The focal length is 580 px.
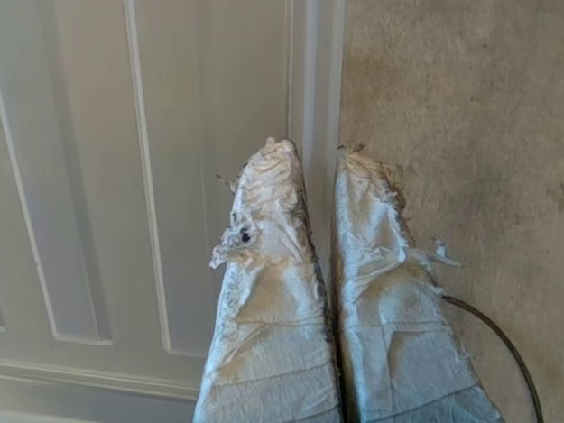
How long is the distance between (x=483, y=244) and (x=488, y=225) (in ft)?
0.07

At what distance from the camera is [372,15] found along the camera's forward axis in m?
0.67

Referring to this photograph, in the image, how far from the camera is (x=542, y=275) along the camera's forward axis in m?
0.63

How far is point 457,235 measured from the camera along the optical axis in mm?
638

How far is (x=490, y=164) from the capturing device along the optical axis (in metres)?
0.65

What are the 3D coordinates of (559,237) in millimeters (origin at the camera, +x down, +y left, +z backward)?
(29, -301, -640)

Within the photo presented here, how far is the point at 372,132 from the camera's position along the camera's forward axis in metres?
0.65

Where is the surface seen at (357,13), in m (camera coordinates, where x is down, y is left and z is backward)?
(-0.229, -0.087, -0.674)

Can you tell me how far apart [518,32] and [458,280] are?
297mm

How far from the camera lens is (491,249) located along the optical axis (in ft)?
2.09

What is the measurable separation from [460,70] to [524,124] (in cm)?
9.4

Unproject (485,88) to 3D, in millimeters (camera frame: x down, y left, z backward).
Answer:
(-139, -230, -662)

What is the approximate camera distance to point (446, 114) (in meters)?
0.66

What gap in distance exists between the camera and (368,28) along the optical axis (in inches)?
26.39

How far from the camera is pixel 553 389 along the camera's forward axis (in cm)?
61.8
